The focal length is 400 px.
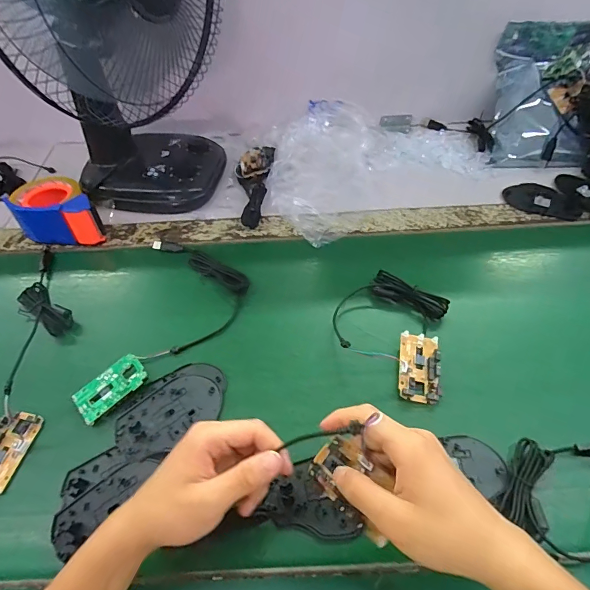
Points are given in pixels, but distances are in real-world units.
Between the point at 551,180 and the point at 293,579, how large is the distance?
27.21 inches

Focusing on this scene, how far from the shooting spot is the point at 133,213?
0.639 meters

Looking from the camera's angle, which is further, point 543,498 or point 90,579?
point 543,498

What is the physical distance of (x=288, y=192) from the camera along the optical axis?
638 mm

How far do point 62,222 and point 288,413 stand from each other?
0.431 m

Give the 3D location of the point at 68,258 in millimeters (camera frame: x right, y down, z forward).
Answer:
(-334, -54, 588)

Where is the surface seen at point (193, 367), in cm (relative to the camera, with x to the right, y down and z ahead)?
(-12.0, 8.6, 47.1)

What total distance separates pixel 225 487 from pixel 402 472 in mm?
127

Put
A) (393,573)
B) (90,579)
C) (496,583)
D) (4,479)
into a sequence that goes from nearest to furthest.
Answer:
(496,583) → (90,579) → (393,573) → (4,479)

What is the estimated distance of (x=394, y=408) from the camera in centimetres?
43.5

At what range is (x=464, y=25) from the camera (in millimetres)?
899

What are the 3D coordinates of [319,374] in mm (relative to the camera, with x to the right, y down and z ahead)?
(29, 95, 473)

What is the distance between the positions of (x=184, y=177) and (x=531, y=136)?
0.596 meters

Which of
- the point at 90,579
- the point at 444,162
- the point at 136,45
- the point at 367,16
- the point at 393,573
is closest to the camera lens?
the point at 90,579

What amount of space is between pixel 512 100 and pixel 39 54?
719mm

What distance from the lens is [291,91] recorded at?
83.0cm

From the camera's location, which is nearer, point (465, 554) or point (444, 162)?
point (465, 554)

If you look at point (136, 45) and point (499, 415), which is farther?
point (136, 45)

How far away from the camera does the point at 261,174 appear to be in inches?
25.65

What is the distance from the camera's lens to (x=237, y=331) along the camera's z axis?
1.634 ft

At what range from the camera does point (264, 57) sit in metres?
0.762

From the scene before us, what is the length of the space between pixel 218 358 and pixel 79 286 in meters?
0.240

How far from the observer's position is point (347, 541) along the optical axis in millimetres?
361
